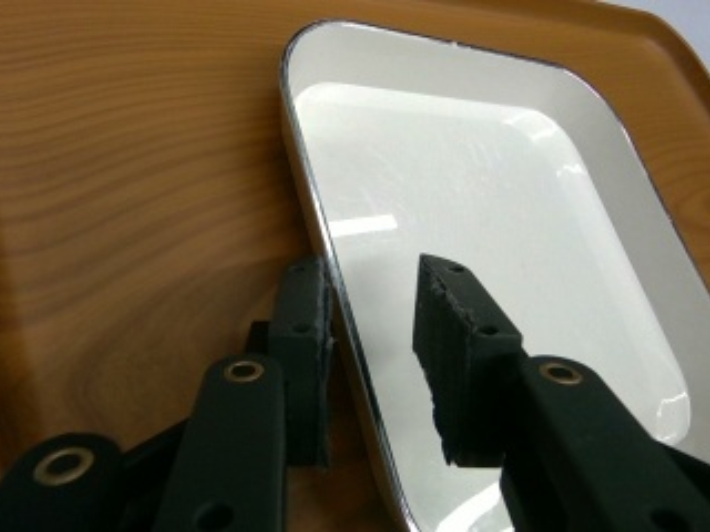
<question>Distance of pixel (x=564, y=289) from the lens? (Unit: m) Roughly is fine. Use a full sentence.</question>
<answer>The distance from the camera to pixel (x=564, y=289) is 0.17 m.</answer>
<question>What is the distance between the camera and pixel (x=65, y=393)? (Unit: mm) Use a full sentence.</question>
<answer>In camera coordinates, pixel (x=65, y=393) has a depth of 91 mm.</answer>
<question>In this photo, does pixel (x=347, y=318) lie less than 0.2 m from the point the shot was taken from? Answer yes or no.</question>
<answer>Yes</answer>
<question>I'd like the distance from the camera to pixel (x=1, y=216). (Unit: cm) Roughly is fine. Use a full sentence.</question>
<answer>The range from the camera to pixel (x=1, y=216) is 10 cm.</answer>
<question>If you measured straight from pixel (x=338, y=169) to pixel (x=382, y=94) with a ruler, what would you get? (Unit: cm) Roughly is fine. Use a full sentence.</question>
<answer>From pixel (x=338, y=169) to pixel (x=382, y=94) it is 5 cm.</answer>
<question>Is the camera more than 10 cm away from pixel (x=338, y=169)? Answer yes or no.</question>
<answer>Yes</answer>
